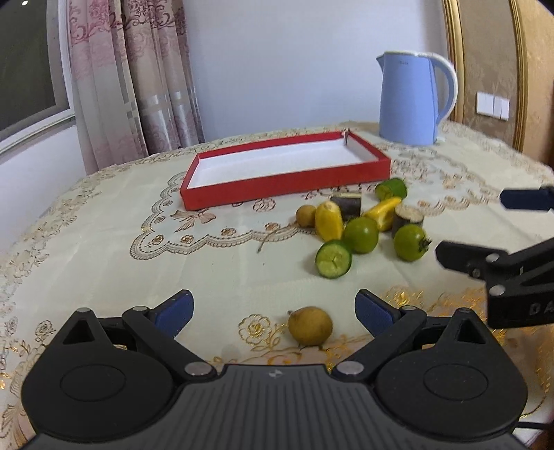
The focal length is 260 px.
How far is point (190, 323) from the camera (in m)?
0.196
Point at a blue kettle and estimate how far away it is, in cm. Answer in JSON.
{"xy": [414, 100], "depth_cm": 47.8}
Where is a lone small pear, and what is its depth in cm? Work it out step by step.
Location: (310, 325)
Edges: (287, 327), (333, 326)
Apparent span = √((333 − 287)² + (327 − 326)²) = 46 px
Physical span ≈ 3.2 cm
Distance = focal length × physical span / apparent span = 260 × 3.2 / 46 = 18.1 cm
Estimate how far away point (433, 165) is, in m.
0.412
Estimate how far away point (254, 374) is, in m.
0.059
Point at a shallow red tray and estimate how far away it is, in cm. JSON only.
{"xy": [277, 187], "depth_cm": 35.4}
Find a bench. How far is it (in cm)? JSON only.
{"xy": [104, 242], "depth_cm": 31.9}
